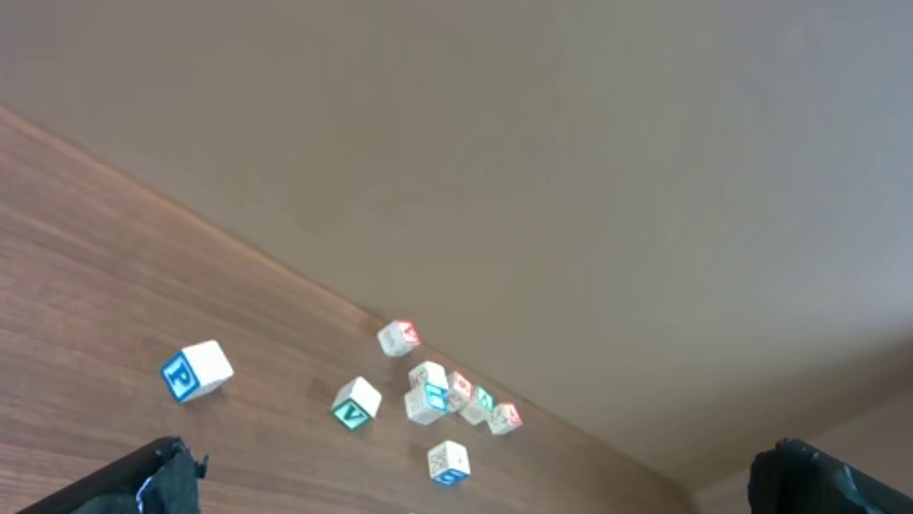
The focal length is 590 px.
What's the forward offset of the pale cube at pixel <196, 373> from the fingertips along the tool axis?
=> 256 mm.
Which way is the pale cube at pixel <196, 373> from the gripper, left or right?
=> Left.
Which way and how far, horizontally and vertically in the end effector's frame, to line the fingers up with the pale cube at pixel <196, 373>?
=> 199 mm left, 175 mm down.
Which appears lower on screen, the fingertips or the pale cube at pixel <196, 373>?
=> The fingertips.
